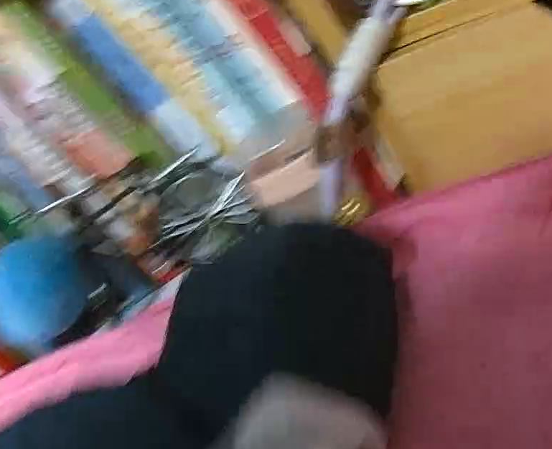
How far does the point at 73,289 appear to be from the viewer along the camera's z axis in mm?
347

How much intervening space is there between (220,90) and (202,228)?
91 mm

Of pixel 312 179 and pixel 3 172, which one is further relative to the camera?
pixel 3 172

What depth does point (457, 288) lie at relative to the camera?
196mm

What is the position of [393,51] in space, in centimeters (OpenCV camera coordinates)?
(4.7, -7.3, 20.9)

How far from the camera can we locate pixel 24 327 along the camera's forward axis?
34.0cm

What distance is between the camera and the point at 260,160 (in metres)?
0.28

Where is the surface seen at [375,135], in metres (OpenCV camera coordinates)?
(0.044, -0.041, 0.233)

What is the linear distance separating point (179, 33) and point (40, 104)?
107 mm

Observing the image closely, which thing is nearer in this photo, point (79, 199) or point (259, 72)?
point (259, 72)

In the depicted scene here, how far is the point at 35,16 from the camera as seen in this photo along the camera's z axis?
280 millimetres

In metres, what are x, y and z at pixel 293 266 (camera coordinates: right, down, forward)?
(0.005, 0.013, 0.168)

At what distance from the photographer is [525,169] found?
0.21 meters

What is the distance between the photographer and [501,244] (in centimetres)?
19.7

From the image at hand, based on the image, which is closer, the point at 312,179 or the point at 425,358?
the point at 425,358

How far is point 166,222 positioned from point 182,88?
9.0 centimetres

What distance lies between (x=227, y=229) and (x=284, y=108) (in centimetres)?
9.2

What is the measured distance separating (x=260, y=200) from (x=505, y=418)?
6.62 inches

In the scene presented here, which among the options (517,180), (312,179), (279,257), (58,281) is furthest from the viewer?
(58,281)

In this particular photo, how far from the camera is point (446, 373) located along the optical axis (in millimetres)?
171

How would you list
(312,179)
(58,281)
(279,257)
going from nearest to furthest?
(279,257)
(312,179)
(58,281)

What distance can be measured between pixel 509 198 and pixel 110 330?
0.27 metres

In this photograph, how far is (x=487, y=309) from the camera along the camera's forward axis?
180mm
